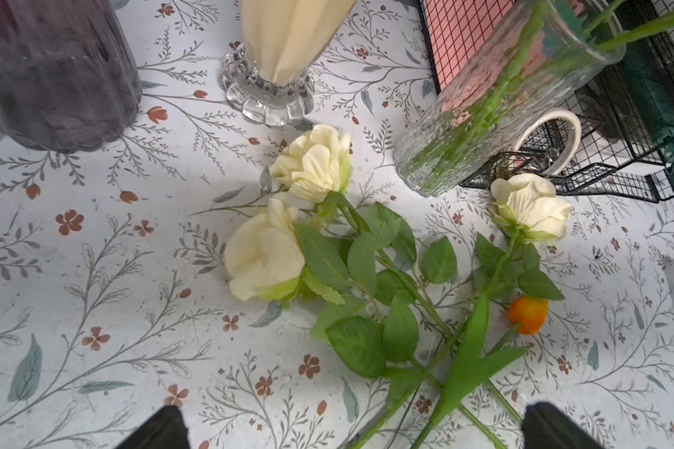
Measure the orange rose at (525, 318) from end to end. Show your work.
Physical size ≈ 3.5 cm
Edges: (522, 334), (531, 297)
Apparent size = √((531 - 522)² + (334 - 297)²) = 38 px
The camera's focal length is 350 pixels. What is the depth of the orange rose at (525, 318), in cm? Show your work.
Depth = focal length · physical size / apparent size = 350 · 3.5 / 38 = 32.2 cm
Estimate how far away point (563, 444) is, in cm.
7.8
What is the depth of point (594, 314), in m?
0.414
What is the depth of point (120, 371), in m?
0.225
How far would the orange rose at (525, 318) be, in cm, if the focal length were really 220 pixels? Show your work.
Depth = focal length · physical size / apparent size = 220 · 3.5 / 38 = 20.3 cm
